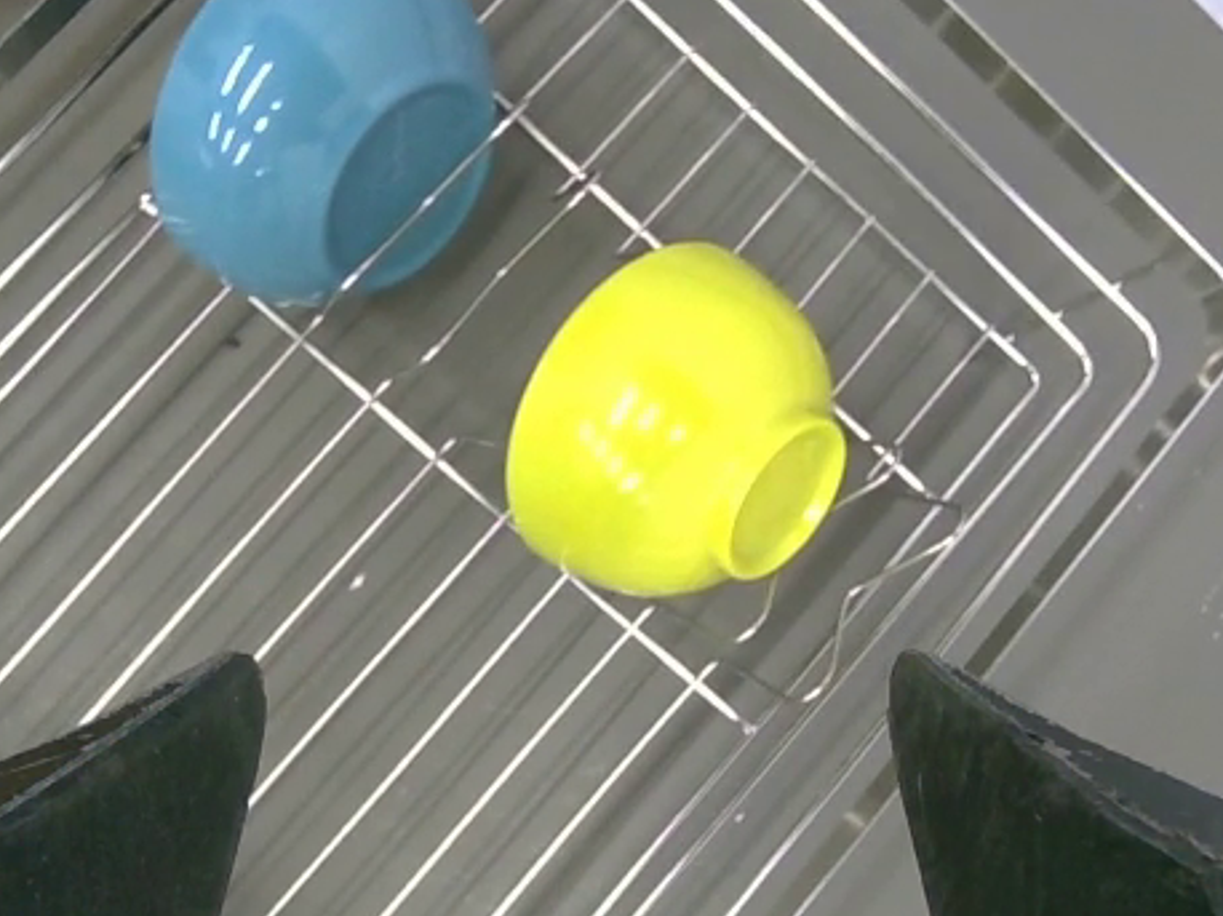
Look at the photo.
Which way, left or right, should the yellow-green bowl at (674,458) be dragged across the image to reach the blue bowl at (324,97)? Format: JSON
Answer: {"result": "left"}
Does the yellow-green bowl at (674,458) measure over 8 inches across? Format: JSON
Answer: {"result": false}
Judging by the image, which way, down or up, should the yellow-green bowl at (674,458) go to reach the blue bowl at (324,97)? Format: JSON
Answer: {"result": "up"}
